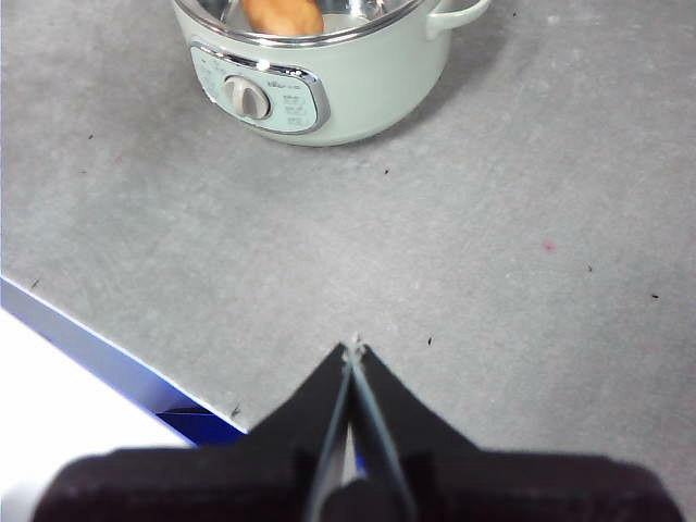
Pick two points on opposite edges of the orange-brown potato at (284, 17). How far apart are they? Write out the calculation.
True span ~ 6.5 cm
Endpoints: (247, 17), (322, 17)
Span in the image = 322 - 247 = 75 px
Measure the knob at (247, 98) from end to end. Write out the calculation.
True span ~ 3.7 cm
Endpoints: (236, 76), (259, 119)
Span in the image = sqrt((259 - 236)**2 + (119 - 76)**2) = 49 px
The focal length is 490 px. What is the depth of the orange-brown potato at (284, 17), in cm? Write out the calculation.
Distance from the camera = focal length * true span / span in the image = 490 * 6.5 / 75 = 42.5 cm
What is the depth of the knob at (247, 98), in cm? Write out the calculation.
Distance from the camera = focal length * true span / span in the image = 490 * 3.7 / 49 = 37.0 cm
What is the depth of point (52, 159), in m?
0.485
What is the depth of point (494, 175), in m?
0.449
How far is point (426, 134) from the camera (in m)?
0.471
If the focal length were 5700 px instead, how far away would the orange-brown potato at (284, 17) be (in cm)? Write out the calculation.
Distance from the camera = focal length * true span / span in the image = 5700 * 6.5 / 75 = 494.0 cm
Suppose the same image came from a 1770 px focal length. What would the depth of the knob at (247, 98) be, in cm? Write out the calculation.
Distance from the camera = focal length * true span / span in the image = 1770 * 3.7 / 49 = 133.7 cm
